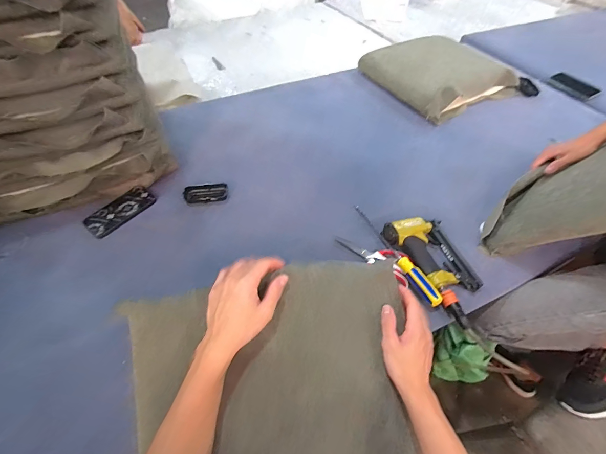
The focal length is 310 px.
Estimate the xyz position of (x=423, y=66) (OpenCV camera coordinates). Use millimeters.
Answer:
(424, -566, 1077)

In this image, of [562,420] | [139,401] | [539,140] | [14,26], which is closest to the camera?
[139,401]

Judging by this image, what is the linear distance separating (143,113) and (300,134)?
16.32 inches

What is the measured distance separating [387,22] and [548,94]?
3.892 feet

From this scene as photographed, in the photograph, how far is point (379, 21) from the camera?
74.34 inches

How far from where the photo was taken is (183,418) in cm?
37.9

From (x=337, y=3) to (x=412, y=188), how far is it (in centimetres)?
194.1

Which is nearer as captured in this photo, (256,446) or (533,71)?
(256,446)

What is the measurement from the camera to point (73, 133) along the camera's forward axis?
23.86 inches

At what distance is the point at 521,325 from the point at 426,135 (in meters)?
0.58

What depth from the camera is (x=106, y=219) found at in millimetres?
720

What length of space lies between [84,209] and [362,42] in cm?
161.6

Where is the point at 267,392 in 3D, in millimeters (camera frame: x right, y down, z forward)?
(-52, 246, 454)

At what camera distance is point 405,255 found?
2.125ft

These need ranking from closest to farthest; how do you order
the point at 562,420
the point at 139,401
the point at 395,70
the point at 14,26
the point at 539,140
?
the point at 139,401
the point at 14,26
the point at 562,420
the point at 539,140
the point at 395,70

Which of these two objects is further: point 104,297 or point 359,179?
point 359,179

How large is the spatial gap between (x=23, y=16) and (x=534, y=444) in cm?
139.4

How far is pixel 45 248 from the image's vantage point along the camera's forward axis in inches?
26.73

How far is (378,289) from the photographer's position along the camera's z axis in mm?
530

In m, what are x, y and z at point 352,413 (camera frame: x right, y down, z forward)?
(0.076, 0.286, 0.468)

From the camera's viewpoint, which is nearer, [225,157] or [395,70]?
[225,157]

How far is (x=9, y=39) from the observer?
55.0cm

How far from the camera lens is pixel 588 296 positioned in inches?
22.47
